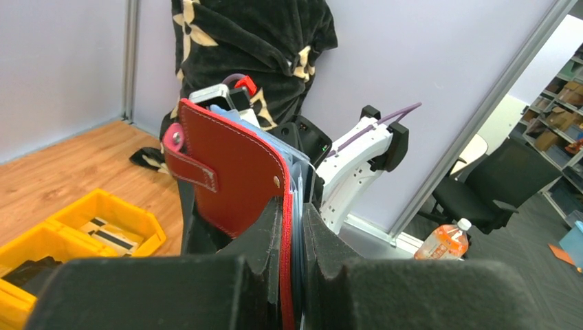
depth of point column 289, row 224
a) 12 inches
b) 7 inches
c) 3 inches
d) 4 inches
d)
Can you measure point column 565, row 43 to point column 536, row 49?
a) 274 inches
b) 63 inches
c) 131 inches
c)
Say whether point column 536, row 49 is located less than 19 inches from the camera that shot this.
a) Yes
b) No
b)
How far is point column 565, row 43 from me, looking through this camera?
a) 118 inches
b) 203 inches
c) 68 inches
a)
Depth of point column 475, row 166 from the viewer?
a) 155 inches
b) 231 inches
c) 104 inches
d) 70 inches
c)
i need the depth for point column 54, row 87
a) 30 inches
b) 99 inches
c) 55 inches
a)
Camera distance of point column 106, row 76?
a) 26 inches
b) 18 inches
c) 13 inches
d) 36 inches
d)
